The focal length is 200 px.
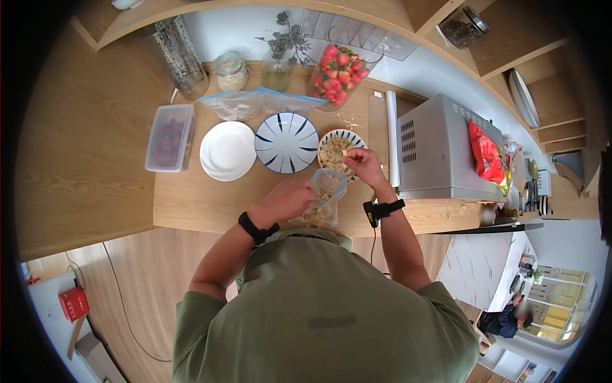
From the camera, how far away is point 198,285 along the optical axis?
1.038 feet

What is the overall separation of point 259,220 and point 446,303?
38.6 cm

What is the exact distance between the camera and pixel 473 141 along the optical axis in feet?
1.391

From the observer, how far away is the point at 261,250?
0.433 metres

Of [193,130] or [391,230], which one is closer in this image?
[391,230]

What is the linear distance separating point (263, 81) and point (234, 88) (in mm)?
111

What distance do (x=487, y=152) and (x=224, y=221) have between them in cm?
83.6

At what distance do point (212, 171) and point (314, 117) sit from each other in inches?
15.02

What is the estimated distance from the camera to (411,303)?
0.228 m

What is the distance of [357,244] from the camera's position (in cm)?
159.6

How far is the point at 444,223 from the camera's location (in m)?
0.757

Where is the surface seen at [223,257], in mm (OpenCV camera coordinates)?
(-177, 119, 337)

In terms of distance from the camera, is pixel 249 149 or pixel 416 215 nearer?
pixel 249 149

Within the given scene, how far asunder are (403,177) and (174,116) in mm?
854

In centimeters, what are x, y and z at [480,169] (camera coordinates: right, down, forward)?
(47.0, -7.2, 40.8)

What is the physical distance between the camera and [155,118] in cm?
43.9

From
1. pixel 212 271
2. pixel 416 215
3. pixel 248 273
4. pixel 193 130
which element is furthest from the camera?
pixel 416 215

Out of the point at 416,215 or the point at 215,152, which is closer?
the point at 215,152

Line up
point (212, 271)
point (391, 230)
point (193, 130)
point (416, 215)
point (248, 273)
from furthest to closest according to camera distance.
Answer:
point (416, 215), point (193, 130), point (391, 230), point (248, 273), point (212, 271)

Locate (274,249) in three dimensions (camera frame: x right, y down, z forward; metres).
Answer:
(-0.087, 0.116, 0.408)

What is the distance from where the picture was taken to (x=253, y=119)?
58.8 centimetres

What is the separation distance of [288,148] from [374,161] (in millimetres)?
281

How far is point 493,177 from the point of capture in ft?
1.356
